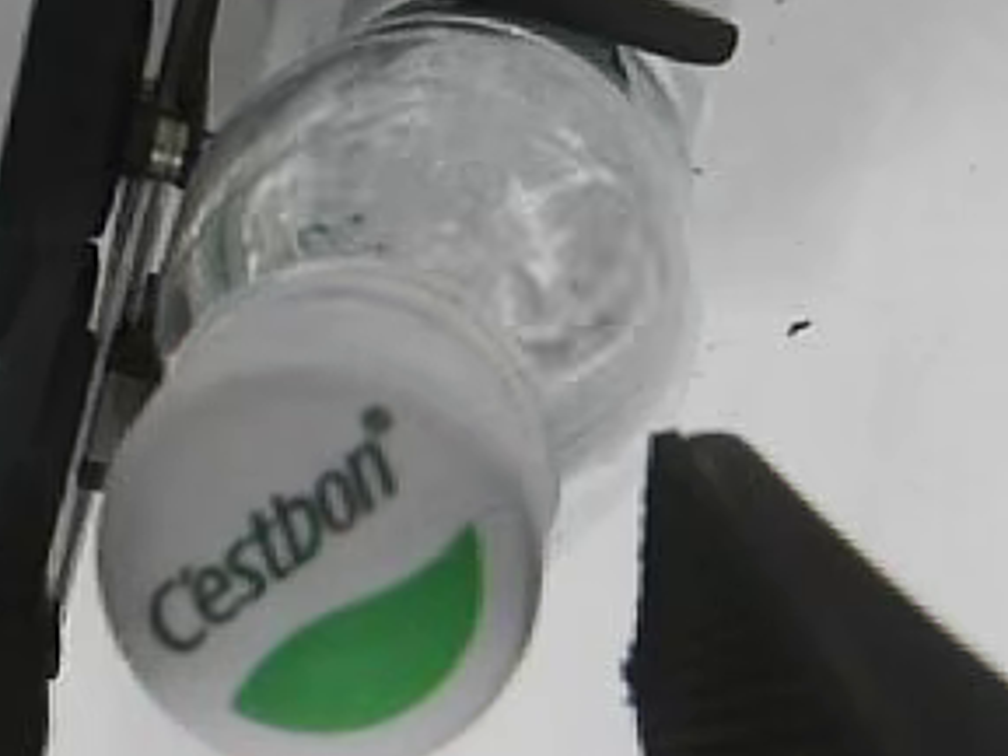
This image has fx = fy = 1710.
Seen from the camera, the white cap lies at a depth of 11.6 centimeters.
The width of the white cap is 3.0 centimeters.
